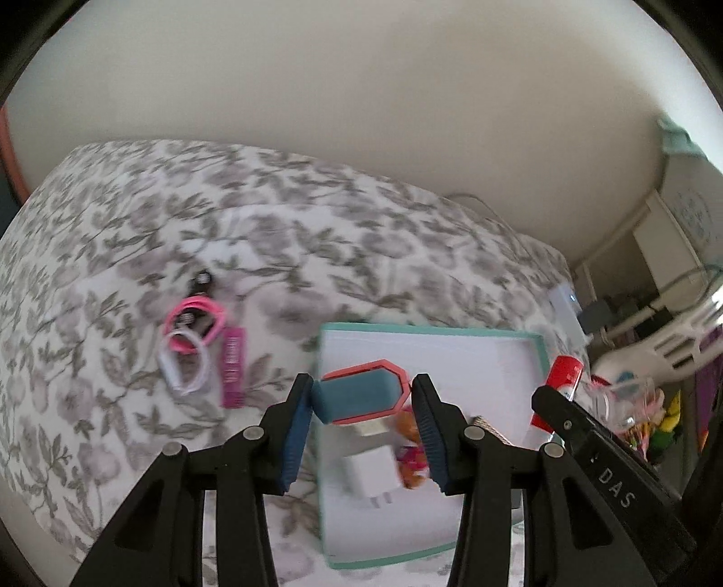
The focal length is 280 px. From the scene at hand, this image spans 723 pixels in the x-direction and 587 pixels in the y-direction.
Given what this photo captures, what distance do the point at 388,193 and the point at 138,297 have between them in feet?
1.25

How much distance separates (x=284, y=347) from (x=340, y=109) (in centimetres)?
37.7

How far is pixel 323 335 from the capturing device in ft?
0.82

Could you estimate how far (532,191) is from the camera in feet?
1.37

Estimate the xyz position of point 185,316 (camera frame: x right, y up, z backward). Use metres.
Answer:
(-0.165, -0.006, -0.226)

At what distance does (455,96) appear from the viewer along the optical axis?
31.5 cm

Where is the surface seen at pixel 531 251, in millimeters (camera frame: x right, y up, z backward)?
(325, 113, -449)

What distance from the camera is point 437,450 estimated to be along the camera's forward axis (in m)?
0.08

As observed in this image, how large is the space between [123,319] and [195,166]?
277 millimetres

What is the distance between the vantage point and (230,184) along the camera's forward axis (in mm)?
351

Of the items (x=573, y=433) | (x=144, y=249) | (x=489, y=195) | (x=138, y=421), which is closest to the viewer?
(x=573, y=433)

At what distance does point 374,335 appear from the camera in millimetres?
282

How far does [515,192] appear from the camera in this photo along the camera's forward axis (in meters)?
0.43

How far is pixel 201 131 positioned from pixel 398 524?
26.66 inches

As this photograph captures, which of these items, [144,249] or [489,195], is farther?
[489,195]

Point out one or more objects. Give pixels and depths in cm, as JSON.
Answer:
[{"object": "white charger plug", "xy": [372, 470], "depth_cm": 20.5}, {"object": "red bottle", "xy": [561, 384], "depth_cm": 14.1}, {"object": "floral bedspread", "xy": [316, 235], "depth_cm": 33.8}, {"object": "teal-rimmed white tray", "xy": [433, 347], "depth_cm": 30.0}, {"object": "magenta tag", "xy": [235, 366], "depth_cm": 23.7}, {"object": "small orange toy", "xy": [409, 451], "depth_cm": 21.8}]

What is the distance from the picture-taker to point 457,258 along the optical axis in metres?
0.38

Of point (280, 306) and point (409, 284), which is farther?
point (409, 284)
